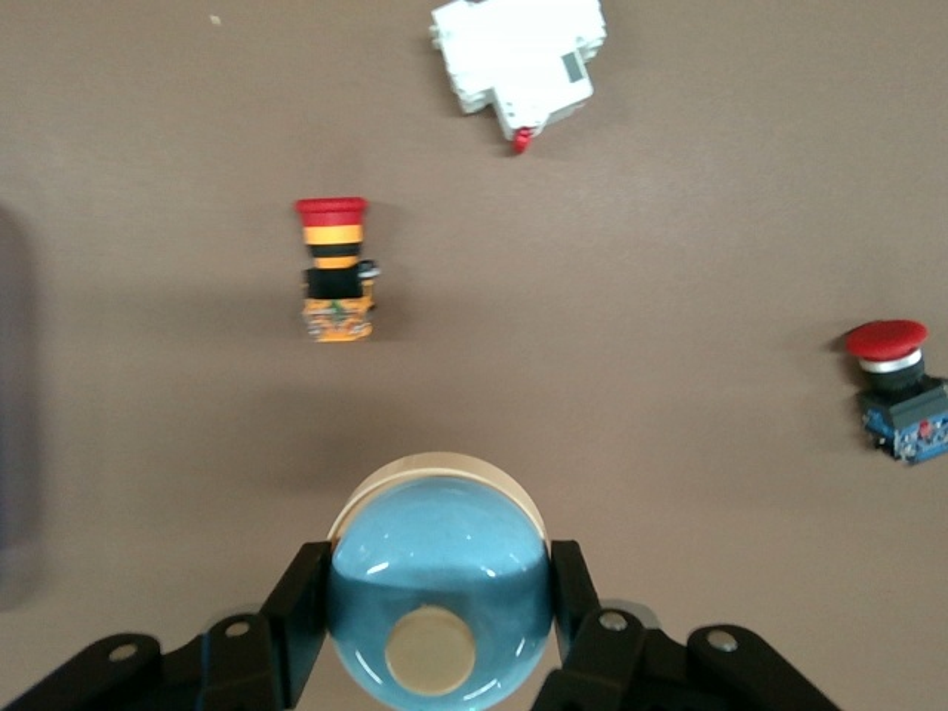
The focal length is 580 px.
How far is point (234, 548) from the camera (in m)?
0.364
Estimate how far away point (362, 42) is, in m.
0.310
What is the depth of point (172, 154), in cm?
32.1
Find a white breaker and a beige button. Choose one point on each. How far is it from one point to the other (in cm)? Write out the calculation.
White breaker: at (519, 55), depth ≈ 27.9 cm
Beige button: at (430, 651), depth ≈ 12.1 cm
Gap in the image plane ≈ 21.3 cm
Depth gap = 27.9 − 12.1 = 15.8 cm
Total distance = √(gap in the image plane² + depth gap²) = √(21.3² + 15.8²) = 26.5 cm
